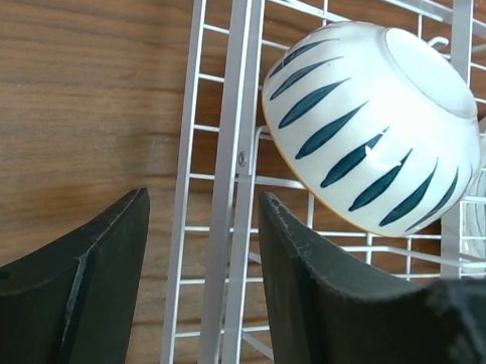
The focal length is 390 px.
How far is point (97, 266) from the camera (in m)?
0.09
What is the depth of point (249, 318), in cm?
25.9
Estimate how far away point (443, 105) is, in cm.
15.7
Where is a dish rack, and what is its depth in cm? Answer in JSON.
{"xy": [224, 225], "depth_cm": 14.3}
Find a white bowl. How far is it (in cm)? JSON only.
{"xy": [370, 115], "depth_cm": 15.0}
